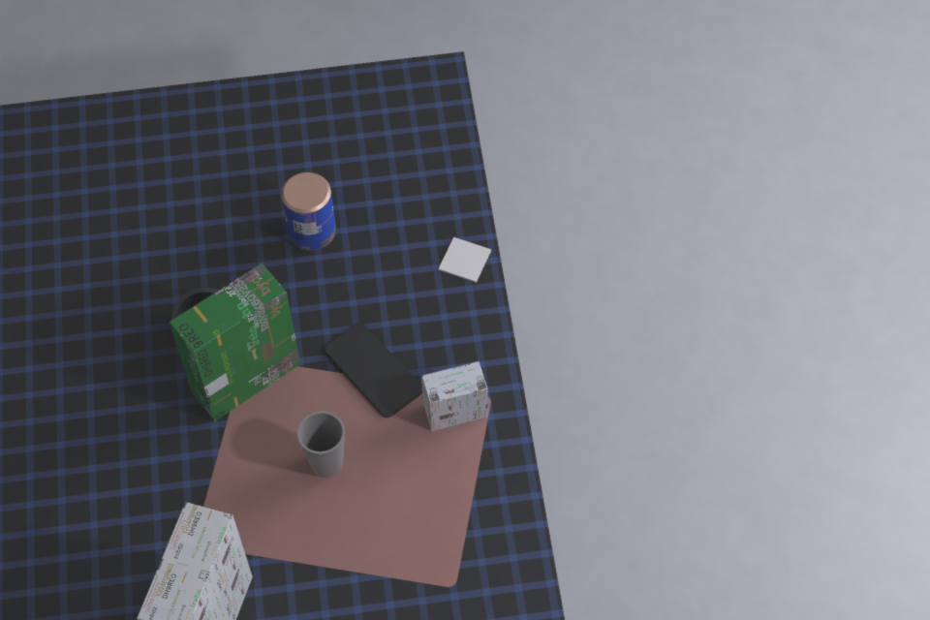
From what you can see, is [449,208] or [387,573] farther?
[449,208]

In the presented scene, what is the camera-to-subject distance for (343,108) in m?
2.741

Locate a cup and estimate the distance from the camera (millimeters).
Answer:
[323,443], 2406 millimeters

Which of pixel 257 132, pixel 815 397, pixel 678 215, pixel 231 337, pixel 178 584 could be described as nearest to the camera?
pixel 178 584

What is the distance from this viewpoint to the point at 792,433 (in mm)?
3123

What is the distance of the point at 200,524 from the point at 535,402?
1128 mm

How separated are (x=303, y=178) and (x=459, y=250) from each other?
10.35 inches

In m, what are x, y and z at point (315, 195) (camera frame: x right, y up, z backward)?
(-0.223, 0.171, -2.520)

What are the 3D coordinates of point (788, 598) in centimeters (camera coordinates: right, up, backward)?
(56.6, -50.5, -295.8)

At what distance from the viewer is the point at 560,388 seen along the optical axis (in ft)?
10.421

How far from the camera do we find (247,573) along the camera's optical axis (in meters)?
2.296

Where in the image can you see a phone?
[373, 370]

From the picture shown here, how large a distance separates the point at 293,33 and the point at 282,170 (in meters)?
1.022

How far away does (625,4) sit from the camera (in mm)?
3658

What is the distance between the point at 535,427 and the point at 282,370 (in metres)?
0.783

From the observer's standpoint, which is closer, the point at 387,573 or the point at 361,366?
the point at 387,573

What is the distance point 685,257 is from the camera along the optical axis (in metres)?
3.324

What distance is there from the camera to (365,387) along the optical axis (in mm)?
2468

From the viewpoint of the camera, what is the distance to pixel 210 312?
7.562 ft
